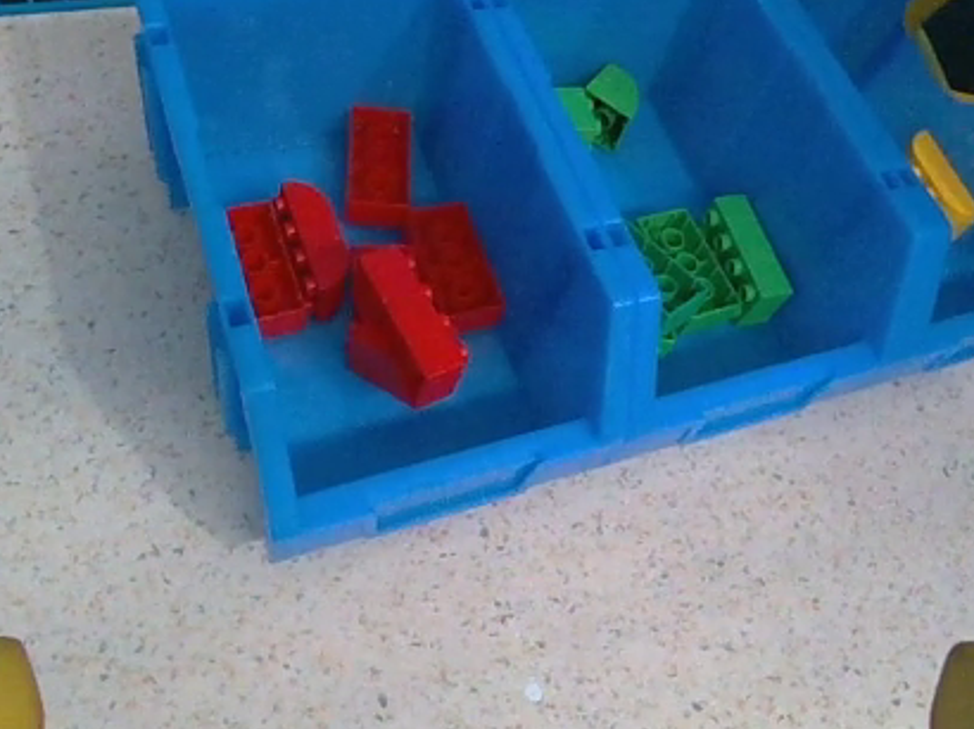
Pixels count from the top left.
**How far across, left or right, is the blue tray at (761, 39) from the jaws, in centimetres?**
Right: 13.9 centimetres

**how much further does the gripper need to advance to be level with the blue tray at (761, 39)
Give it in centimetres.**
About 42.2 centimetres

